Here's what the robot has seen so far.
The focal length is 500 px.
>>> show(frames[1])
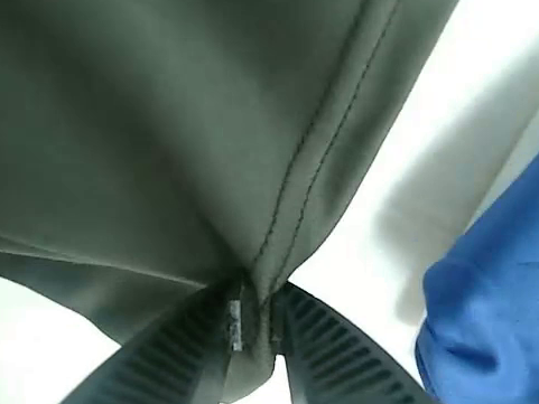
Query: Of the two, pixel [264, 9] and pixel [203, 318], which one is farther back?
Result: Pixel [264, 9], I'd say.
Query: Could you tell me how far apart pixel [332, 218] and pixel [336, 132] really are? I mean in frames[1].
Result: Around 0.029 m, point to point.
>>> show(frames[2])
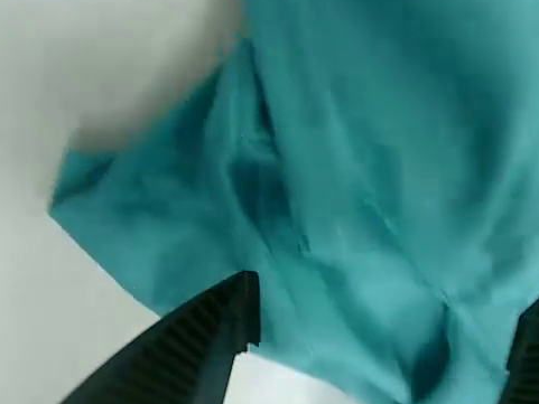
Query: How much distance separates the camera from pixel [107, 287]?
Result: The depth is 0.162 m.
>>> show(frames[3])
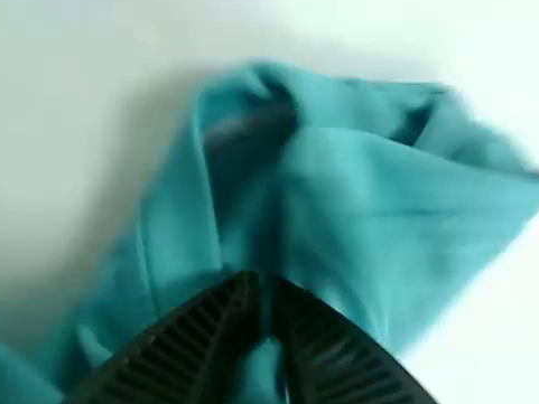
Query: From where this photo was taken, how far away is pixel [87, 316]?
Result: Somewhere near 0.136 m.
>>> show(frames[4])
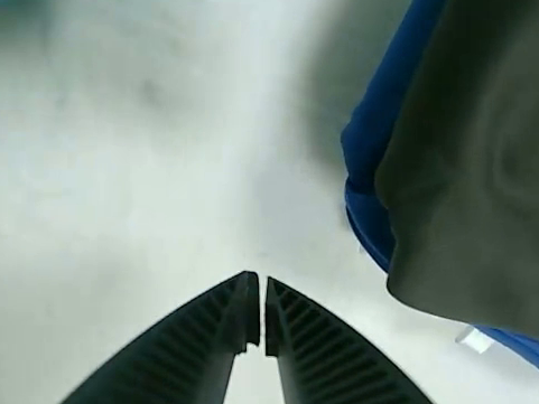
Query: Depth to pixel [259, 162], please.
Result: Pixel [259, 162] sits about 0.176 m away.
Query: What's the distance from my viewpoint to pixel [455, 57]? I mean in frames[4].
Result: About 0.119 m.
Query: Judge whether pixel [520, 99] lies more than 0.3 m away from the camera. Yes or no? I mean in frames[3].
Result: no
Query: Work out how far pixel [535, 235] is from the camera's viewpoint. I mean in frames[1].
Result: About 0.128 m from the camera.
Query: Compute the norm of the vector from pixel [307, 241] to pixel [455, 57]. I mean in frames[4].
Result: The distance is about 0.086 m.
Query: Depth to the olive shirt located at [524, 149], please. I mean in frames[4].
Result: Depth: 0.121 m.
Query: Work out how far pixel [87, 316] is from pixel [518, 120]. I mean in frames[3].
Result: 0.139 m or so.
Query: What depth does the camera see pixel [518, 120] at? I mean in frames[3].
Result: Pixel [518, 120] sits about 0.156 m away.
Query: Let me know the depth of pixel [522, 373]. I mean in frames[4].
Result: That's 0.200 m.
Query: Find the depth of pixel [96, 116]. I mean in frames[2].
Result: 0.151 m or so.
